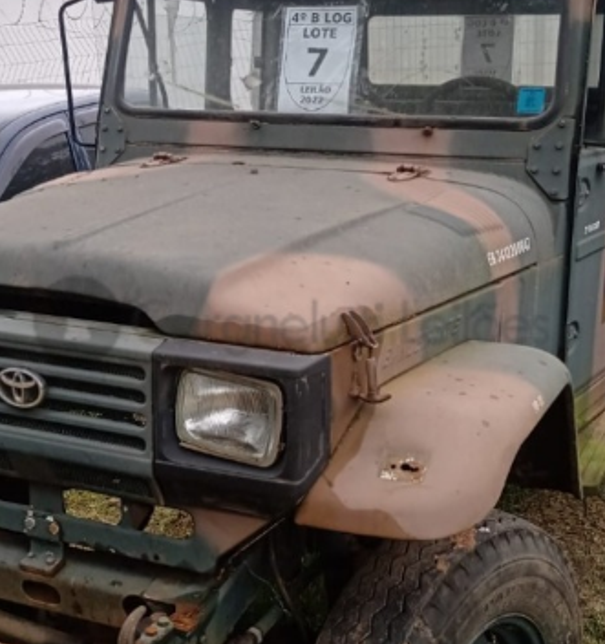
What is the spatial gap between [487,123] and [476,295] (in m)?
0.65

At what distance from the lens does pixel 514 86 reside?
11.5 feet

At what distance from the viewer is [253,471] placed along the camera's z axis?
2341 mm

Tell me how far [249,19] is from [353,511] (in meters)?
1.97

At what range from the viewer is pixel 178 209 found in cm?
300

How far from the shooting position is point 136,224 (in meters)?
2.85

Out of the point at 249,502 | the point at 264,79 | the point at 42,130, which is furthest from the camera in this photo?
the point at 42,130

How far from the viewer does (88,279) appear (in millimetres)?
2538

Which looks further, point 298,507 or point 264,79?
point 264,79

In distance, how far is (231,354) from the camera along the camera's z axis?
2.34 meters

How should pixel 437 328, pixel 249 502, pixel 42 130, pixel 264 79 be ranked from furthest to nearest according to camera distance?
1. pixel 42 130
2. pixel 264 79
3. pixel 437 328
4. pixel 249 502

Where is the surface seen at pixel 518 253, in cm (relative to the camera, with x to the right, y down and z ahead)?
(59, -19, 331)

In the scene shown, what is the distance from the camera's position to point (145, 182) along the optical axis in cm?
339

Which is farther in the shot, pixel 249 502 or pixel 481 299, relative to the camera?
pixel 481 299

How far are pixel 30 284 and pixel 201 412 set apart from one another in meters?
0.51

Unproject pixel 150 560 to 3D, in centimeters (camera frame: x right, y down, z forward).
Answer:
(-33, 52, 258)

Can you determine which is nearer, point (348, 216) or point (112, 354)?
point (112, 354)

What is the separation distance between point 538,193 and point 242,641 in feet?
5.19

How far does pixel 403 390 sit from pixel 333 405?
0.78 feet

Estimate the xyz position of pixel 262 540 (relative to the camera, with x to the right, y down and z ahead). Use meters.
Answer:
(-0.09, 0.48, 2.63)

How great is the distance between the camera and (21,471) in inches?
103

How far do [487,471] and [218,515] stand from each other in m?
0.56

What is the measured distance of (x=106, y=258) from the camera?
2580 millimetres
